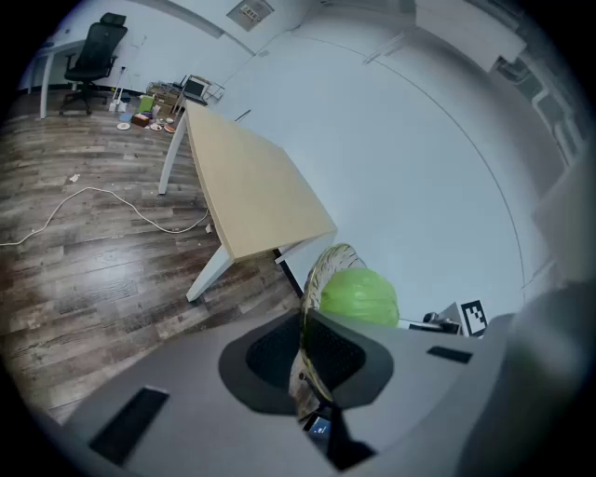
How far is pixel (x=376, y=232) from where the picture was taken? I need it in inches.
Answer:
40.8 in
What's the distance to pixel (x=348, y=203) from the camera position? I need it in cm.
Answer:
110.9 cm
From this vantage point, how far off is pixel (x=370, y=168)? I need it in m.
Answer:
0.979 m
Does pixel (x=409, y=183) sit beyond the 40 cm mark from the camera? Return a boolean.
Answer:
true
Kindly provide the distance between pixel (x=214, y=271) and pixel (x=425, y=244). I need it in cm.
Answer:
132.9 cm
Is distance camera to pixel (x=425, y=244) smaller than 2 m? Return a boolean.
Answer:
true
